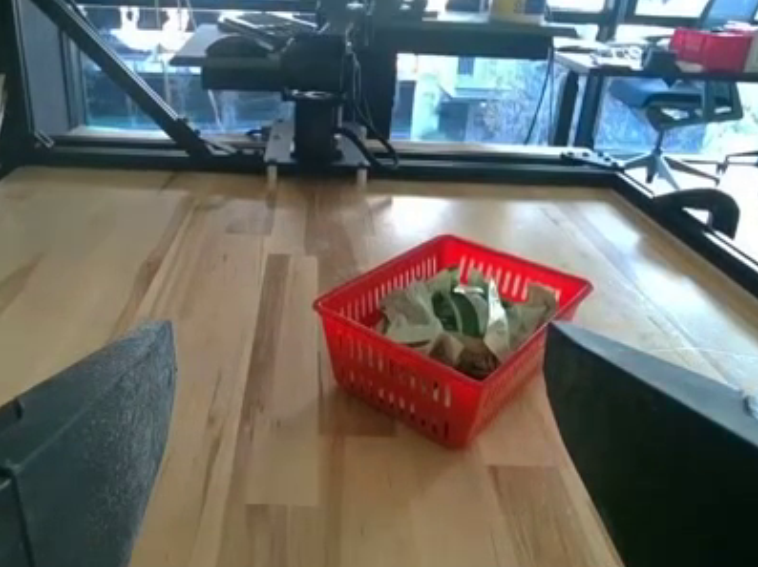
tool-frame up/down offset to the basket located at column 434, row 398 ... down: 0.133 m
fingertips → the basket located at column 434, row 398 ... 0.225 m
